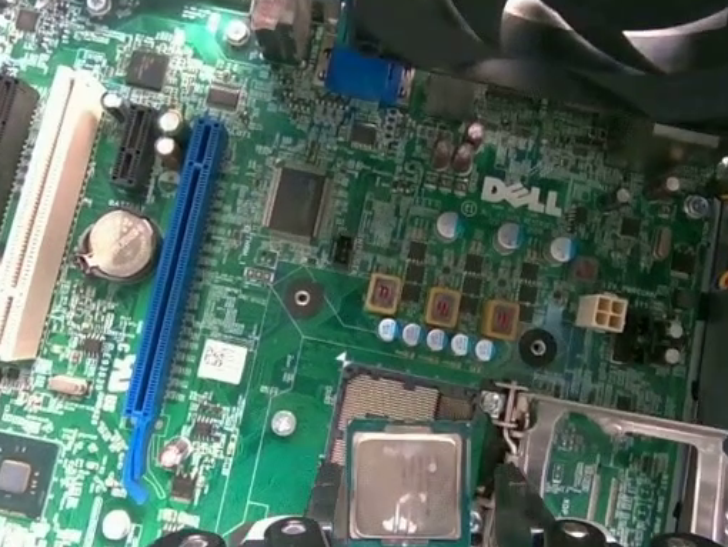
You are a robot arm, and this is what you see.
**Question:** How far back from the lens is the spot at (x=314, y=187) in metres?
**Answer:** about 0.178 m

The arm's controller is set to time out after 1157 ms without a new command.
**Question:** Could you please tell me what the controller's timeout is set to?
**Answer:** 1157 ms

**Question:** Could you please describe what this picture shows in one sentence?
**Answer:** It shows a green Dell computer motherboard seen from above, with a processor at its socket, a long blue slot, a round silver battery and part of a black fan at the top.

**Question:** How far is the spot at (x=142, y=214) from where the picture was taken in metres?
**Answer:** about 0.171 m

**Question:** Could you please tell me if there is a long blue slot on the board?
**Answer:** Yes, there is.

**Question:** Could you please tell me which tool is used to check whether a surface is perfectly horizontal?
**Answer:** A spirit level

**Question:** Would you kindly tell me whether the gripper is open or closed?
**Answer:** The gripper's dark fingers appear to be closed around the processor.

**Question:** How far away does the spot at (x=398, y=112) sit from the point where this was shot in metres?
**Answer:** about 0.181 m

